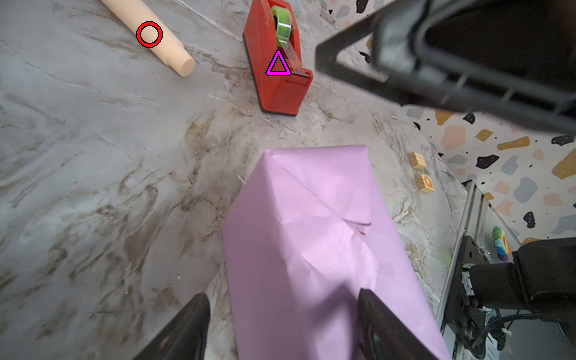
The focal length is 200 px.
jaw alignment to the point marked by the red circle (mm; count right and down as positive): (-148, -134)
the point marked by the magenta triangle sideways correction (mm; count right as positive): -5
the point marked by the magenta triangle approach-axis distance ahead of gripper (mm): 249
